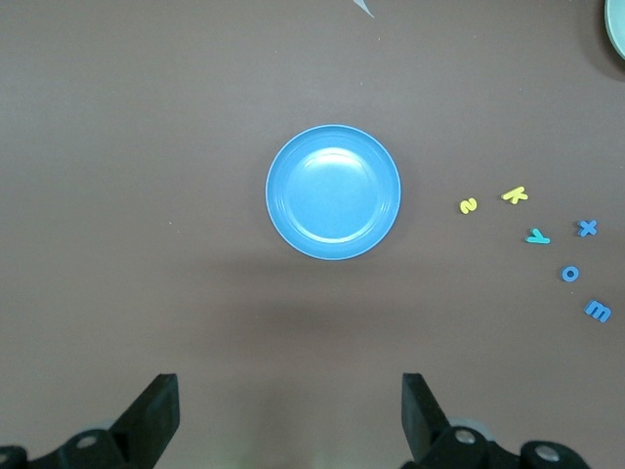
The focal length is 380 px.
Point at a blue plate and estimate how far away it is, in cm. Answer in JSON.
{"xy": [333, 194], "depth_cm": 57.0}
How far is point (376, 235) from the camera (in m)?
0.567
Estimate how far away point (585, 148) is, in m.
0.559
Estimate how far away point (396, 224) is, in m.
0.584
